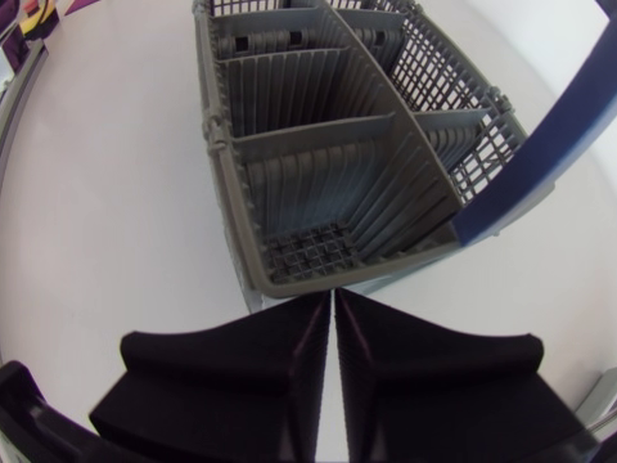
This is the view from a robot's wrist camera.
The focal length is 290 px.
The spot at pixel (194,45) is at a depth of 27 cm.
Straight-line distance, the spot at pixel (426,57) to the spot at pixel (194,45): 26 cm.
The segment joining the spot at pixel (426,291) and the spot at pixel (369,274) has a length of 14 cm.
